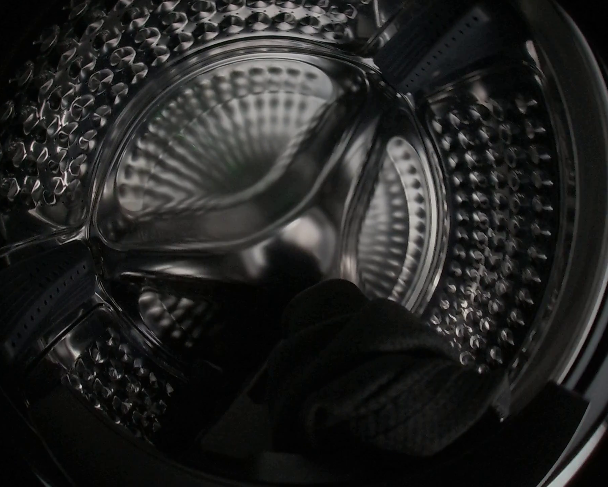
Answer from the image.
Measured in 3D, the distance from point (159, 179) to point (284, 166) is 13.1 cm.
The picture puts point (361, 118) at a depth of 17.3 cm.
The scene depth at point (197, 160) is 14.7 cm.
